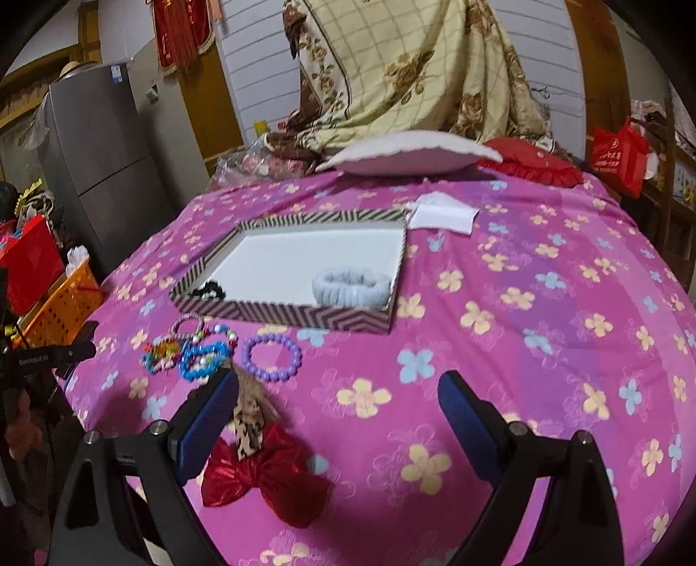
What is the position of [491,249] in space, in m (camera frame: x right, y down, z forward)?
(0.229, -0.071, 0.340)

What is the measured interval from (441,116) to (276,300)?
35.84 inches

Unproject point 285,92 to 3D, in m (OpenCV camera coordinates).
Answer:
(-0.249, -1.004, 1.004)

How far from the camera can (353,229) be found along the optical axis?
17.65 inches

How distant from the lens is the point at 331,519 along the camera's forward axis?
0.471ft

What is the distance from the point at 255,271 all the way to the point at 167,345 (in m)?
0.18

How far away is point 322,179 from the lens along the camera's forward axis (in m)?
0.74

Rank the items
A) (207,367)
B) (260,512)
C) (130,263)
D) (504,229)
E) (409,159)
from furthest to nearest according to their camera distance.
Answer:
(130,263) > (409,159) > (504,229) > (207,367) > (260,512)

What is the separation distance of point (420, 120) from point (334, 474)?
0.96 metres

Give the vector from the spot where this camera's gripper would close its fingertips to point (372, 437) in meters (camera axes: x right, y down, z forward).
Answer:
(0.028, 0.076, 0.062)

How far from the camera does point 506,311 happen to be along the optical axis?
0.25 meters

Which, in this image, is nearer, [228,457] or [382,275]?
[228,457]

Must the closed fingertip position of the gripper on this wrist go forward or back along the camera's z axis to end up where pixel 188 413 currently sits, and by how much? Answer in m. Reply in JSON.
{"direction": "back", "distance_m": 0.056}

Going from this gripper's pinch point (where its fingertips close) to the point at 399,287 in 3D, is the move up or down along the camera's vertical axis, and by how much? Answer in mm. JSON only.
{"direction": "up", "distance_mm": 49}

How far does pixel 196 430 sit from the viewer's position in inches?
2.74

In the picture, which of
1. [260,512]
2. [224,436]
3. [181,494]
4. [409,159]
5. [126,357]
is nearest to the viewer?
[181,494]

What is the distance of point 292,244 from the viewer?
17.95 inches

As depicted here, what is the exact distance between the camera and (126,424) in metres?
0.23

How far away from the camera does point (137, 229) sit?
45.30 inches

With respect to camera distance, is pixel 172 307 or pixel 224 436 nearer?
pixel 224 436

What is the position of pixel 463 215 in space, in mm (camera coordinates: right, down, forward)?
(209, -135, 388)

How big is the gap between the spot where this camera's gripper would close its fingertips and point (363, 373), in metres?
0.12

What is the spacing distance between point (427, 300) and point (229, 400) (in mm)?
245

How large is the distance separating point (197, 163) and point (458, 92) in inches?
60.63

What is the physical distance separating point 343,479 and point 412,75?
1151mm

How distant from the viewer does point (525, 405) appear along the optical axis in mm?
168
